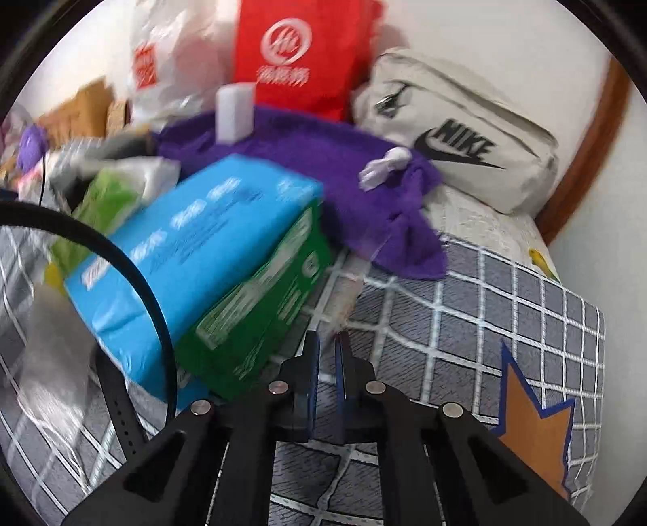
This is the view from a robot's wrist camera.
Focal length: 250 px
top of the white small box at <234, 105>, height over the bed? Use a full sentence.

The top of the white small box at <234, 105> is 3.2 inches above the bed.

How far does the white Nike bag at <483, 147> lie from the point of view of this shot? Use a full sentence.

The range from the camera to the white Nike bag at <483, 147> is 10.6 inches.

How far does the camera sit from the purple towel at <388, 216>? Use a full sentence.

The z-distance from the camera to the purple towel at <388, 216> is 7.6 inches.

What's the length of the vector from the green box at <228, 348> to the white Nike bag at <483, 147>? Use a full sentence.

The Euclidean distance from the green box at <228, 348> to the white Nike bag at <483, 147> measures 14.9 inches.

